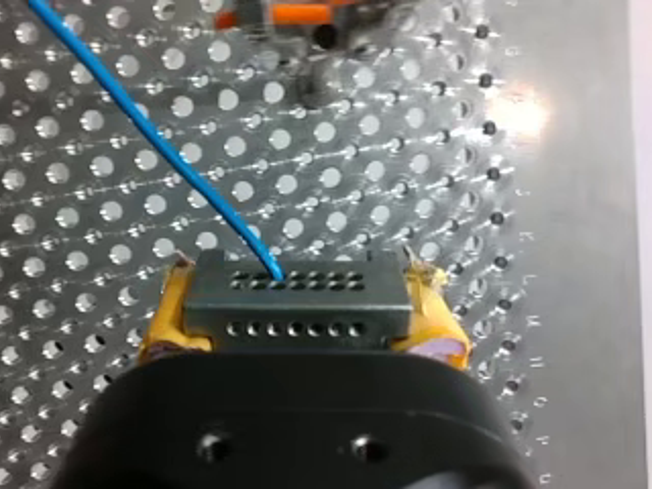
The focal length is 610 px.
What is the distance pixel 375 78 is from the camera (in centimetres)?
29.2

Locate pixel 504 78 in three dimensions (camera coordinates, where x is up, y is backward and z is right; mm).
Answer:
(77, -293, 83)

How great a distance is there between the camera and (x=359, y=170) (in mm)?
300

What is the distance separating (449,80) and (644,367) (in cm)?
18.7

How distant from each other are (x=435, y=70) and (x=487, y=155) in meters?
0.048

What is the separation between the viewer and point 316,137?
296mm

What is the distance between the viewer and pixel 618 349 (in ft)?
1.038

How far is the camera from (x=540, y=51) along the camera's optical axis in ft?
0.956

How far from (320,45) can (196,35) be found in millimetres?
58

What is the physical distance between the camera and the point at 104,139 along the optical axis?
276 mm

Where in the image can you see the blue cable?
(151, 133)

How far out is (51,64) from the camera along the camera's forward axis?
0.271 m

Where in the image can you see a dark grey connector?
(292,310)

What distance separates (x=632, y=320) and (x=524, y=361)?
0.185 ft

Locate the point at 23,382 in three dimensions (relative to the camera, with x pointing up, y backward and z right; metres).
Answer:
(-0.066, -0.288, -0.145)

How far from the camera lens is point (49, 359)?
0.288 m
